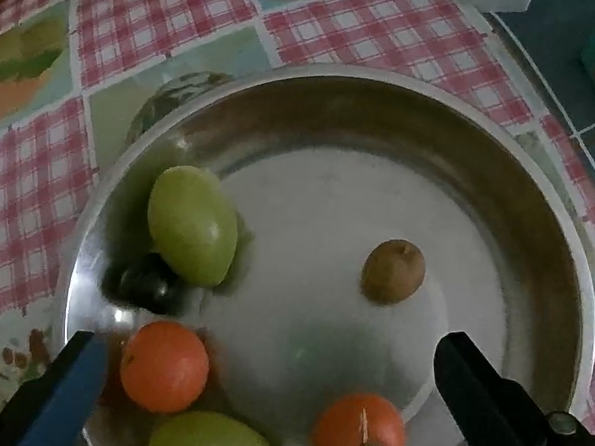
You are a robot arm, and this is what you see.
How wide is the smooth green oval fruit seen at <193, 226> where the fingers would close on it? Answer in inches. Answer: Somewhere near 1.6 in.
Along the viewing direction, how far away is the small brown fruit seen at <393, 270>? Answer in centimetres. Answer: Roughly 16.0 cm from the viewpoint.
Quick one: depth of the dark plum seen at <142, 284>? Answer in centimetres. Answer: 17.8 cm from the camera.
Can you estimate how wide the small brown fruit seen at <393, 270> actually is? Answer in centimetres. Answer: Roughly 2.6 cm.
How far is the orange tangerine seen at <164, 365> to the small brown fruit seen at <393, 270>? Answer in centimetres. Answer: The distance is about 9.8 cm.
